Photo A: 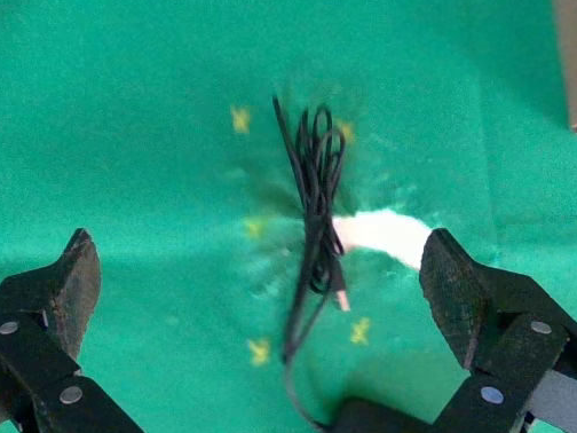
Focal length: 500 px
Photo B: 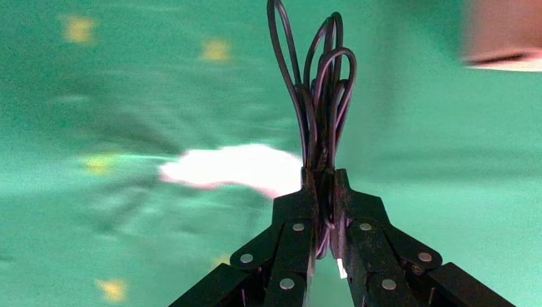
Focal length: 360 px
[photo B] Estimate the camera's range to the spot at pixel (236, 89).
21.4 cm
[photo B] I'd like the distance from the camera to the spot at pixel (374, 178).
23.3 cm
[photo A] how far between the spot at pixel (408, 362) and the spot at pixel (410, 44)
19.8 cm
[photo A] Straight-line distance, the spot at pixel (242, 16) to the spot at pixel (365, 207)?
14.0 cm
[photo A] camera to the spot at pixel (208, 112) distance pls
29.6 cm
